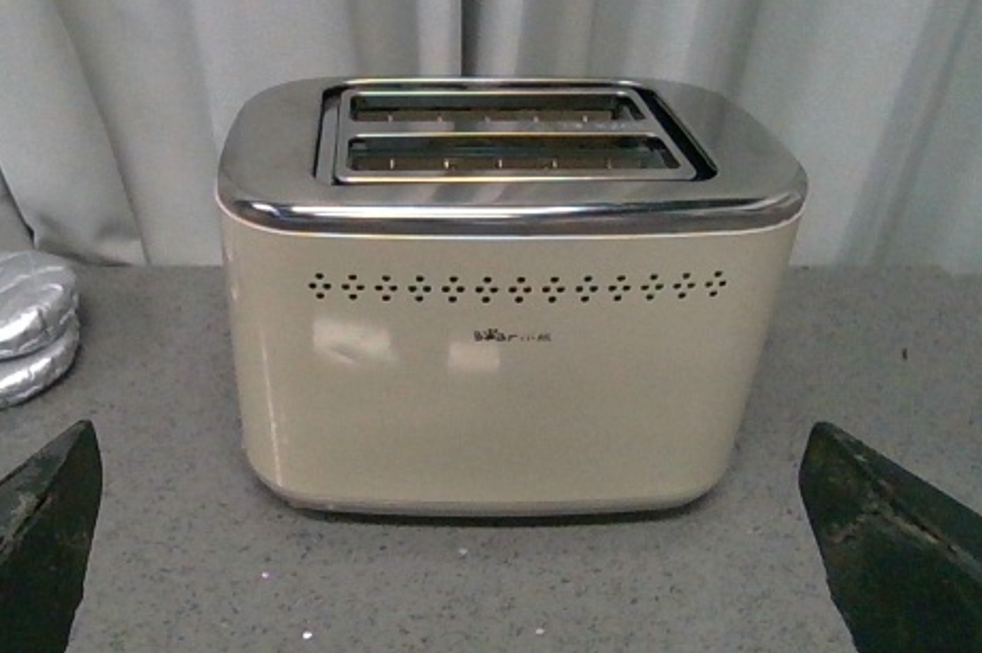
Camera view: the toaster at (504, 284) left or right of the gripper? right
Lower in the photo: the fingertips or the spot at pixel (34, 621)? the spot at pixel (34, 621)
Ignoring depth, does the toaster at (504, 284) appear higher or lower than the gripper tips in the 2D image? higher
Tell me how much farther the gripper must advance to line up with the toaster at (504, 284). approx. 20.8 cm
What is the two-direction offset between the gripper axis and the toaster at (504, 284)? right 4.6 cm and down 10.9 cm
